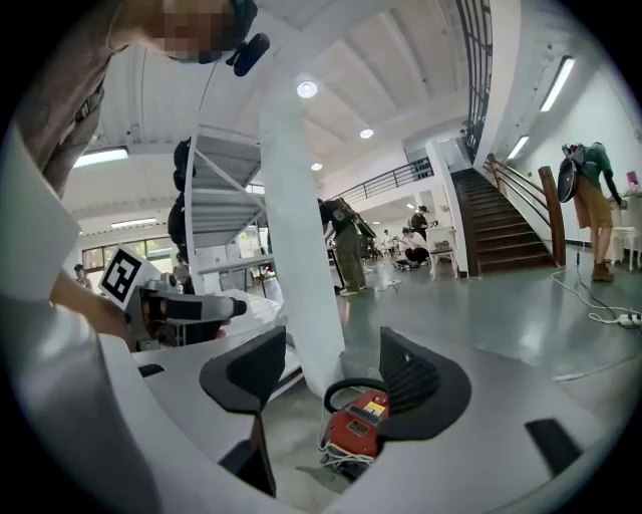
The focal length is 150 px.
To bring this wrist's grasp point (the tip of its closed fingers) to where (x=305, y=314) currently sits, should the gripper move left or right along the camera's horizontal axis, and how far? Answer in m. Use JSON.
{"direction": "left", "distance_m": 0.110}

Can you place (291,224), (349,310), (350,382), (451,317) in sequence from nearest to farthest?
1. (350,382)
2. (291,224)
3. (451,317)
4. (349,310)

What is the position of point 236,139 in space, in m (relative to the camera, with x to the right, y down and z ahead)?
(-0.629, -0.809, 0.800)

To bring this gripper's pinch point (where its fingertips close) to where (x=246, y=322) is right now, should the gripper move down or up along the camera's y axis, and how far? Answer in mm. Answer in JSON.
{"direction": "down", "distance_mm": 392}

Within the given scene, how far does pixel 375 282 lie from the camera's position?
2617 mm

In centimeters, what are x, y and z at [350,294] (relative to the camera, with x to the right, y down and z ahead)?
(34.5, 57.2, 219.3)

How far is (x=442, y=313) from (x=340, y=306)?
3.667 feet

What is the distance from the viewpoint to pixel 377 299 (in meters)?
1.787

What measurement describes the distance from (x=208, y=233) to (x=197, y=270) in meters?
1.110

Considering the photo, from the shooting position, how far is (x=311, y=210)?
0.860 metres

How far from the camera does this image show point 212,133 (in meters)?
0.669

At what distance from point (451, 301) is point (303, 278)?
143.5 cm

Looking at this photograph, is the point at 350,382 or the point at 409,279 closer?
the point at 350,382

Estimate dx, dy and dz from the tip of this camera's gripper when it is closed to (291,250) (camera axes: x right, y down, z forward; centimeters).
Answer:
(-17.7, -8.2, 65.9)

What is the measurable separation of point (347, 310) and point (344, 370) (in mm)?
784

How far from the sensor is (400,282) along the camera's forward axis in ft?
7.513

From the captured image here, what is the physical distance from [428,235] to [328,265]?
85.72 inches

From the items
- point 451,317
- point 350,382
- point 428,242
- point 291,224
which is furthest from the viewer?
point 428,242

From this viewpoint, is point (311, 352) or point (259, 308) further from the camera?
point (259, 308)

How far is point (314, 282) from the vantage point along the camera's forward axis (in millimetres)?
830

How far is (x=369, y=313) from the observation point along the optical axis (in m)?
1.462

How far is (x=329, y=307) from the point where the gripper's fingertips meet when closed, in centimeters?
81.8

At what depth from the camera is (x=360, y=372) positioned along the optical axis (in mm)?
800

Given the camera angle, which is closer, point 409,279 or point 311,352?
point 311,352

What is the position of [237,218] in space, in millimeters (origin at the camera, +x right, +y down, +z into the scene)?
(-829, -347, 1255)

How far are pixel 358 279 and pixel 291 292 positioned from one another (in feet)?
5.234

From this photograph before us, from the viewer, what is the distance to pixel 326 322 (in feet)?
2.811
